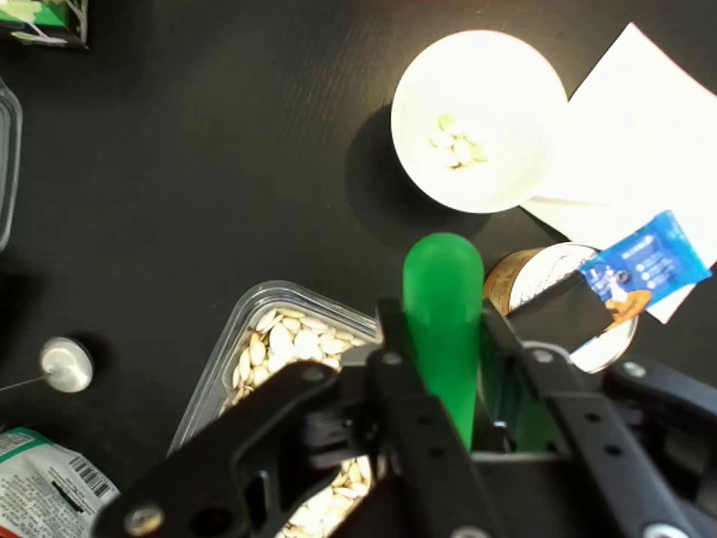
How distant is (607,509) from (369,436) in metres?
0.057

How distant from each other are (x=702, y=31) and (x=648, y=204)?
13.9 centimetres

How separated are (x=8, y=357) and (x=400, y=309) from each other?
35.0cm

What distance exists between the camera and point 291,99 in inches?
15.85

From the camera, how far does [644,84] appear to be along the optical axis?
0.427 meters

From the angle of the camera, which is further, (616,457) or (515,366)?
(515,366)

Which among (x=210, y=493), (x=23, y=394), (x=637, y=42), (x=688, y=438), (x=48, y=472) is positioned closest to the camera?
(x=210, y=493)

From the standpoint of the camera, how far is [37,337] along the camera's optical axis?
38.6 cm

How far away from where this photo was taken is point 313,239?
404 mm

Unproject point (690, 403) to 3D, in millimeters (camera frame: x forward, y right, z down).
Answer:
(110, 65, 26)

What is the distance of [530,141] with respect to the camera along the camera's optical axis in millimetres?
373

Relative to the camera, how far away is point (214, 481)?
88 mm

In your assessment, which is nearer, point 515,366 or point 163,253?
point 515,366

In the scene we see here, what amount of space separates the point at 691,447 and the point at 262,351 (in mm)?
282

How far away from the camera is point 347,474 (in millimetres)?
370

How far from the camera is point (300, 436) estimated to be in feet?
0.371

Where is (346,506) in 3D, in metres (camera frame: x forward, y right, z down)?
(0.370, -0.008, 0.161)

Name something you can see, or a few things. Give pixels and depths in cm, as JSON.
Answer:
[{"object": "green spoon", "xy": [442, 277], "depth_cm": 14.8}, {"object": "blue packet", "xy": [647, 262], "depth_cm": 34.9}]
